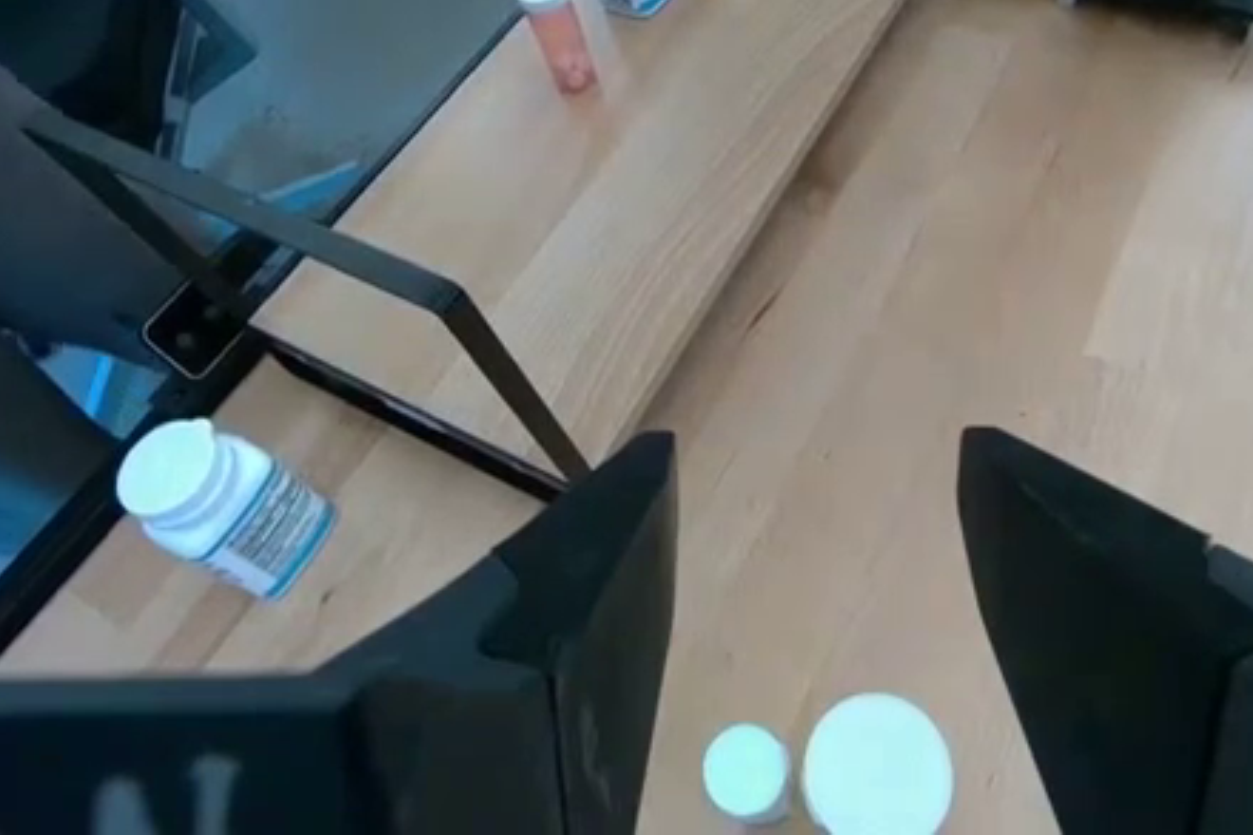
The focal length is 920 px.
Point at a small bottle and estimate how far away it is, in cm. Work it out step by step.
Location: (229, 511)
Endpoints: (127, 453), (316, 553)
Apparent size = √((316 - 127)² + (553 - 453)²) = 214 px
True size ≈ 8.9 cm
Distance = focal length · true size / apparent size = 920 · 8.9 / 214 = 38.3 cm
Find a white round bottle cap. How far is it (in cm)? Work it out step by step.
Location: (875, 759)
Endpoints: (804, 763), (949, 763)
Apparent size = 949 - 804 = 145 px
True size ≈ 4.4 cm
Distance = focal length · true size / apparent size = 920 · 4.4 / 145 = 27.9 cm
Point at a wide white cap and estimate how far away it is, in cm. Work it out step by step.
Location: (166, 468)
Endpoints: (118, 470), (215, 470)
Apparent size = 215 - 118 = 97 px
True size ≈ 3.8 cm
Distance = focal length · true size / apparent size = 920 · 3.8 / 97 = 36.0 cm
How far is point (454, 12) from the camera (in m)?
2.021
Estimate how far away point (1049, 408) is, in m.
0.409
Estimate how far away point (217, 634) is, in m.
0.402
